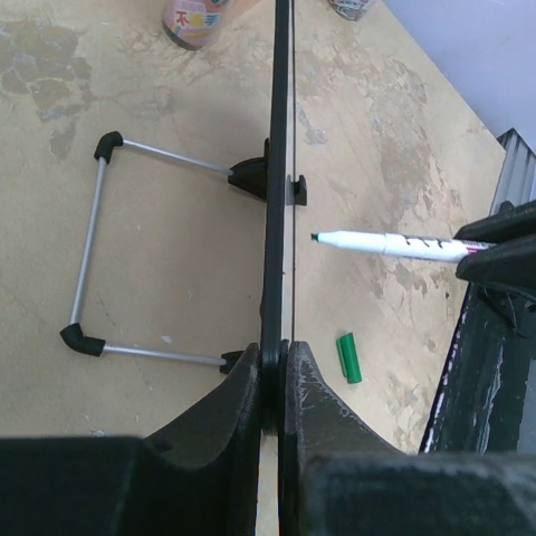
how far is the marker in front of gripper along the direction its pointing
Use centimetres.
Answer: 6.7 cm
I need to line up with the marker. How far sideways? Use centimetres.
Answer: 4.1 cm to the right
